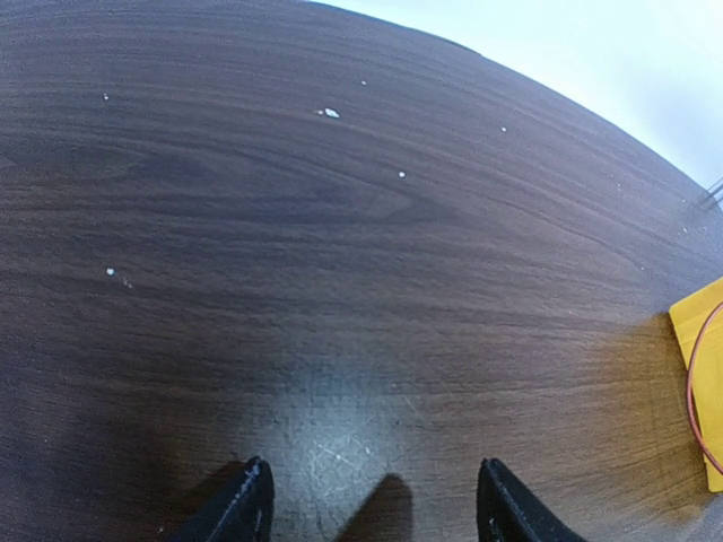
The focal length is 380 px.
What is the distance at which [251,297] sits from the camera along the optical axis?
13.4 cm

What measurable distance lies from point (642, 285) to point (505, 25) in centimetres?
29.6

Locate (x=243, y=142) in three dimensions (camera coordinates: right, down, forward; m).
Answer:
(-0.061, -0.067, 0.167)

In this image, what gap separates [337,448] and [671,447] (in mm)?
213

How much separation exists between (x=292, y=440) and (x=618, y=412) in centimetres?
17.1

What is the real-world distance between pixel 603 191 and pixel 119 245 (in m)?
0.341

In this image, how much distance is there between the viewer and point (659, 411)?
182 mm

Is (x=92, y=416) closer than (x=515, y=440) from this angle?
Yes

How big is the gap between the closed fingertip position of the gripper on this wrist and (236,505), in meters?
0.039

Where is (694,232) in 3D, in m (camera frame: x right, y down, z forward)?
(0.399, -0.062, 0.350)

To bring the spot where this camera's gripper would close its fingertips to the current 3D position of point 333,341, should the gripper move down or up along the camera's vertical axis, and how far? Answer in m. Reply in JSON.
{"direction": "up", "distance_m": 0.031}

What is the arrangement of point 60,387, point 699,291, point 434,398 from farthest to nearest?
point 699,291
point 434,398
point 60,387

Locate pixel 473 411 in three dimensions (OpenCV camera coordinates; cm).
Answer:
(4.1, 5.2, 14.2)

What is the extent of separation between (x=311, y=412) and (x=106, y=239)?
10.2 cm

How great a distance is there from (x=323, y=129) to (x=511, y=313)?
0.134m

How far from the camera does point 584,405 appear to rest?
163mm

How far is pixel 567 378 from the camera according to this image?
167 millimetres

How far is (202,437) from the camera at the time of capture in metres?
0.106

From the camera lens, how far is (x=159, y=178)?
14.3cm

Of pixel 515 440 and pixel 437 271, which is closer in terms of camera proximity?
pixel 515 440

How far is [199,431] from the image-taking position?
10.6cm

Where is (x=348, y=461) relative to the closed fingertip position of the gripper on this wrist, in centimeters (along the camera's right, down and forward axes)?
(-0.9, 0.7, 2.5)

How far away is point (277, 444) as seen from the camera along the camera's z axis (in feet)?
0.370

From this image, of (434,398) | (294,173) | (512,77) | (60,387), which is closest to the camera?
(60,387)

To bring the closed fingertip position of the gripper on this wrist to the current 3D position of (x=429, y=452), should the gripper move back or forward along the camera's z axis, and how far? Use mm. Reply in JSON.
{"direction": "forward", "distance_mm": 35}

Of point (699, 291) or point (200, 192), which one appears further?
point (699, 291)

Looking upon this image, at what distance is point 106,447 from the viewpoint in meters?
0.092
